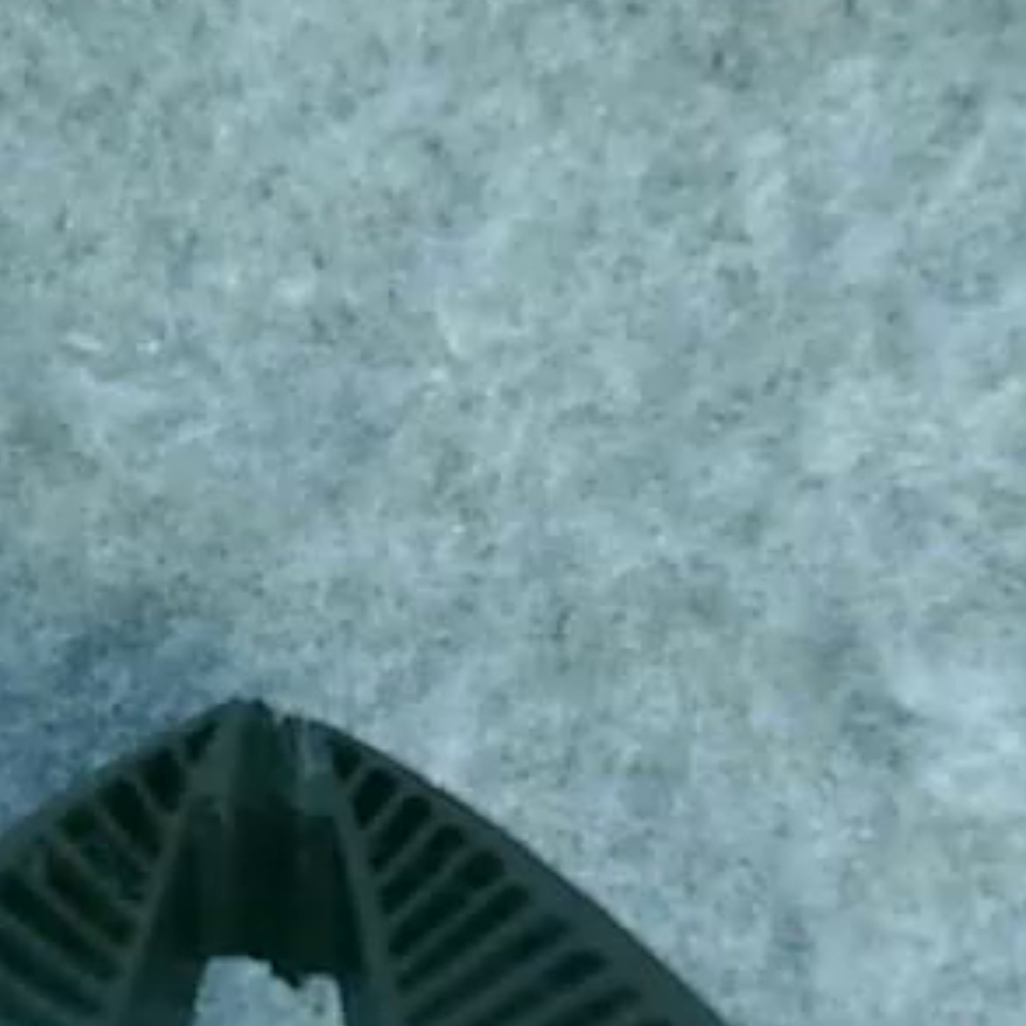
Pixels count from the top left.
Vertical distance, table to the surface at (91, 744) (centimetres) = 0.0
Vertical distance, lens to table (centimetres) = 14.1
